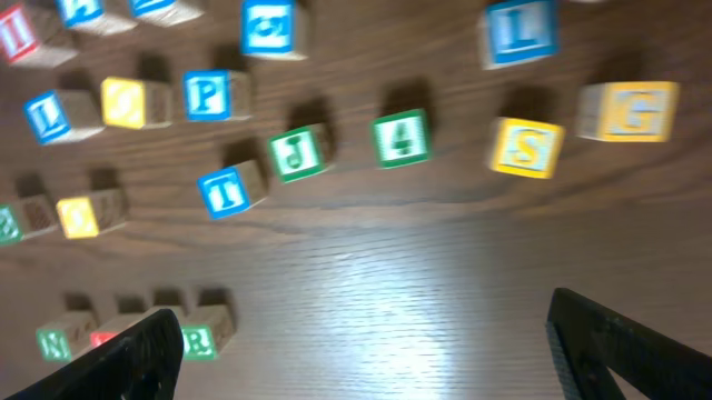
the yellow cube at (x=626, y=107) alignment move from the gripper axis - 5.5 inches to the right, then 1.5 inches up
Euclidean distance to the yellow block at (x=530, y=139) from fingertips - 6.1 inches
EE-frame vertical error the small wooden cube at (x=62, y=335) - 6.4 inches down
lateral correction for the small wooden cube at (x=62, y=335) - Left
